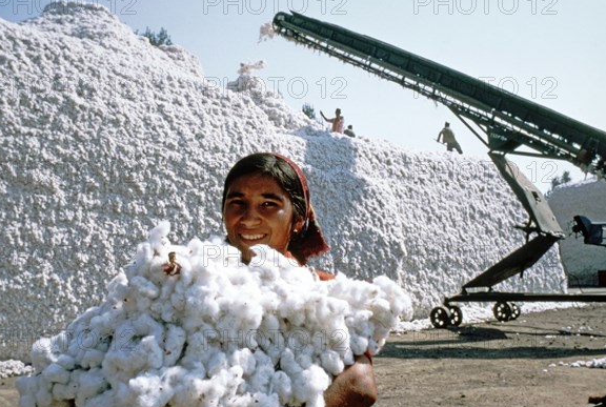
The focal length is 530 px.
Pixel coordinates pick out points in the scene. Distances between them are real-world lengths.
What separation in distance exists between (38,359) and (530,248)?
6.78 m

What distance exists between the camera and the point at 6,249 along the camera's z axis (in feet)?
13.2

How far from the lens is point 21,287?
13.2 feet

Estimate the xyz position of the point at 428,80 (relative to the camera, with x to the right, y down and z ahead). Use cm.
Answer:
(178, -175, 745)

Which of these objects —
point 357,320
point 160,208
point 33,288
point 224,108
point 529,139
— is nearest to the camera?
point 357,320

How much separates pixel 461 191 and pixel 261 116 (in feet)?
12.5

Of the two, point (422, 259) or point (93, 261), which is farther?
point (422, 259)

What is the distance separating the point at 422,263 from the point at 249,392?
662 cm

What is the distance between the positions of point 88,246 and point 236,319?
371 centimetres

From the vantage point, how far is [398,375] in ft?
14.5

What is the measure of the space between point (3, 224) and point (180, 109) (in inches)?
80.2

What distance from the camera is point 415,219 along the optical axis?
757cm

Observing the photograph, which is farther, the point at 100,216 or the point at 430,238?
the point at 430,238

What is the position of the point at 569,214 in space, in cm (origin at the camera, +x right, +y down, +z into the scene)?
(958, 38, 1885)

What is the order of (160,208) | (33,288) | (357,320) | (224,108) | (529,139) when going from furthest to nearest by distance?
(529,139) > (224,108) > (160,208) > (33,288) > (357,320)

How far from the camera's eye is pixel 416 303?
23.4 feet

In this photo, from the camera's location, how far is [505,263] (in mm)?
6876

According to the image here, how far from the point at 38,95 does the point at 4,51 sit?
1.64 ft

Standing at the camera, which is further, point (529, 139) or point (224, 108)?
point (529, 139)

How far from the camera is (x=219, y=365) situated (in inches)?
41.3

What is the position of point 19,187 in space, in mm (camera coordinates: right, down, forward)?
(-2264, -126, 4217)

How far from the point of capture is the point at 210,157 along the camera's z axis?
5.38 m

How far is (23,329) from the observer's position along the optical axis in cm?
399
